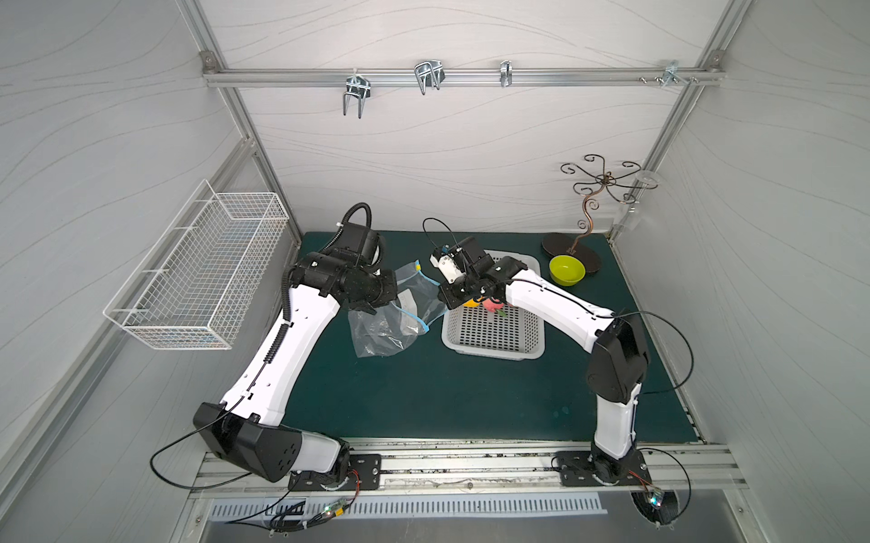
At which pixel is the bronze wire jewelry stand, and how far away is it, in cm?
(554, 245), 119.1 cm
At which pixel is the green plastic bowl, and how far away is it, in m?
(567, 270), 1.118 m
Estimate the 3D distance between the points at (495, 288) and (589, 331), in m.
0.182
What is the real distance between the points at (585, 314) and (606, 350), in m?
0.072
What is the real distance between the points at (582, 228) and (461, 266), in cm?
58.1
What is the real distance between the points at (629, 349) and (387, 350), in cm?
57.8
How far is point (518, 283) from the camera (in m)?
0.598
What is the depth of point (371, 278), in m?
0.616
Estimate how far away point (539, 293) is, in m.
0.576
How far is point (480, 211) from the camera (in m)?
1.190
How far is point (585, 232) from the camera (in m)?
1.077
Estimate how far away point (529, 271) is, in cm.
61.9
